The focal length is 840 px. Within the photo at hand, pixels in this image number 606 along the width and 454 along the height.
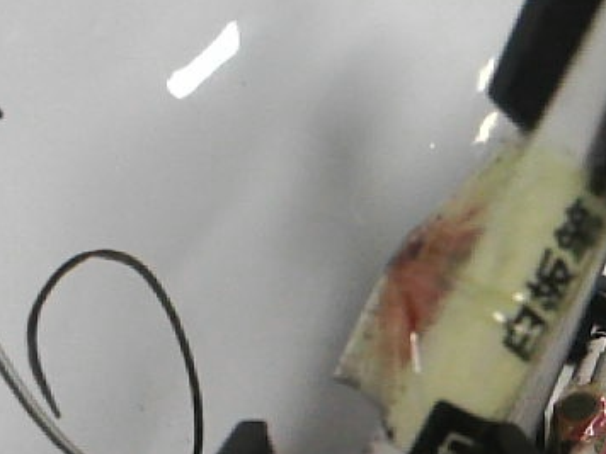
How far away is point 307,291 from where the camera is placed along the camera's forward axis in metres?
0.205

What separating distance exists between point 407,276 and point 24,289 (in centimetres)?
8.3

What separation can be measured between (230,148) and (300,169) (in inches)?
0.80

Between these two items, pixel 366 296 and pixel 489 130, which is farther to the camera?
pixel 489 130

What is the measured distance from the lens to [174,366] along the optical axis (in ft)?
0.589

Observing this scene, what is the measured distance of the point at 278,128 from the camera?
20.8 centimetres

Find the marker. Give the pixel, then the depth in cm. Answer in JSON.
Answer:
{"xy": [509, 312], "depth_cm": 10.4}

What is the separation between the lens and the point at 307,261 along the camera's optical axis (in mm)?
206

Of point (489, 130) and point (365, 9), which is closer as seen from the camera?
point (365, 9)

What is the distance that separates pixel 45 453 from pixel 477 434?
90 millimetres

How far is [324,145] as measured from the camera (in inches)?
8.51

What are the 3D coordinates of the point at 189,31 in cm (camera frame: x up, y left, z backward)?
(4.5, 2.6, -19.6)

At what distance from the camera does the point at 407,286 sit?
0.112 m

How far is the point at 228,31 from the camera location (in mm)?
204

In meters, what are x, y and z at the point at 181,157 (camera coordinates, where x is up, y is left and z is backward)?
(0.015, 0.027, -0.189)

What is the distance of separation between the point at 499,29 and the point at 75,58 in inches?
5.84

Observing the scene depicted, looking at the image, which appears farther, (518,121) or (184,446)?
(184,446)

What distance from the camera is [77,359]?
16.7 cm
